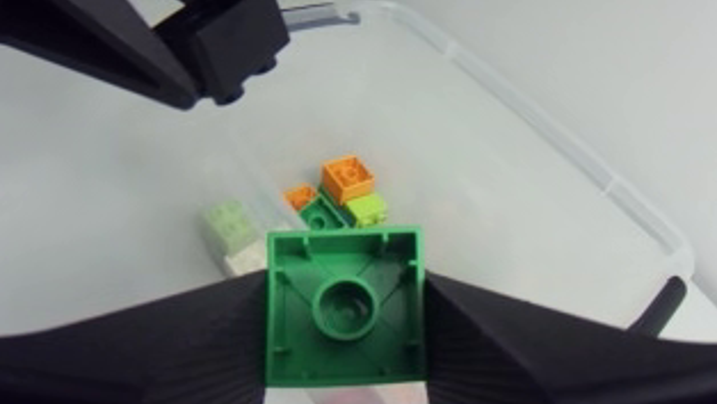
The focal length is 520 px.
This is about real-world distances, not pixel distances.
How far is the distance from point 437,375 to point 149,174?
404 millimetres

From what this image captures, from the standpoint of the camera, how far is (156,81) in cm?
12.5

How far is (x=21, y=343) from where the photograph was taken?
4.6 cm

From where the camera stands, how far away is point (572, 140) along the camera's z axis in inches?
11.35

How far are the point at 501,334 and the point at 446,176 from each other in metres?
0.320

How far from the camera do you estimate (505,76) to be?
0.632m

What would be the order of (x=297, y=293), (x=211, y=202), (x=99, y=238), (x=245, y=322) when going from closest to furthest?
(x=245, y=322) < (x=297, y=293) < (x=99, y=238) < (x=211, y=202)

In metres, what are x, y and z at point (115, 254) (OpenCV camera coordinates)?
(-0.188, 0.044, 0.372)

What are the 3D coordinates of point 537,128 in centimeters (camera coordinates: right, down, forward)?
(11.0, -4.3, 30.4)

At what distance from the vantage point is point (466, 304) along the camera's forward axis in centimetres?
7.5

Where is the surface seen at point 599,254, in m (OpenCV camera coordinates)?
(0.145, 0.034, 0.289)

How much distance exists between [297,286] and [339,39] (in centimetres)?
29.3

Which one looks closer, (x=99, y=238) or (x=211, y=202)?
(x=99, y=238)

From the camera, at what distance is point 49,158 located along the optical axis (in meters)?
0.419

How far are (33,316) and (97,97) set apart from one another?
25.9cm

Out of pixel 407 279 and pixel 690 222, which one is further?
pixel 690 222

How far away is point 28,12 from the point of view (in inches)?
4.66

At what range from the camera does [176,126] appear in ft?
1.586

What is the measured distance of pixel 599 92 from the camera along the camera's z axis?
1.748ft

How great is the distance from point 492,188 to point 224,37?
0.825ft

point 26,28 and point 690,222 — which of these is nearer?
point 26,28

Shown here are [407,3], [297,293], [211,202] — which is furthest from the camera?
[407,3]
